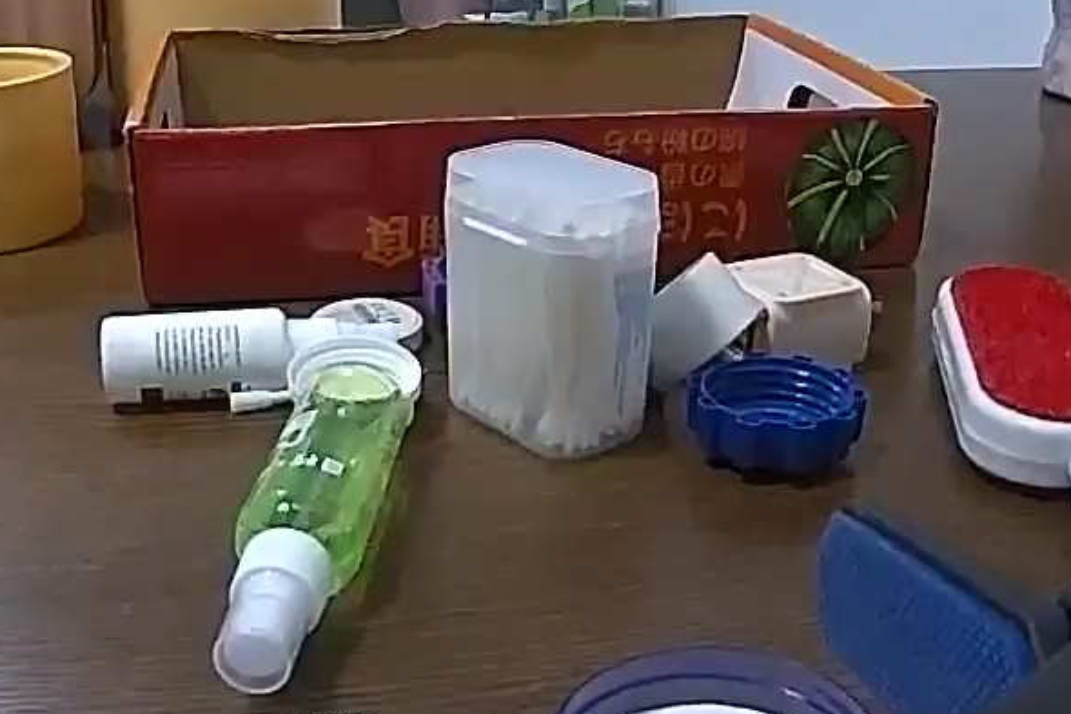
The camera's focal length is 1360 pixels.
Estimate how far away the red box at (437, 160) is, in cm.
54.2
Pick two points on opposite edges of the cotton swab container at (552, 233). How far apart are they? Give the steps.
True span ≈ 6.3 cm
Opposite edges: (445, 299), (650, 299)
Span in pixels = 650 − 445 = 205 px
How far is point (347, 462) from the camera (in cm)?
34.6
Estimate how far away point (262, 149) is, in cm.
49.9
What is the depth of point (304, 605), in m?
0.292
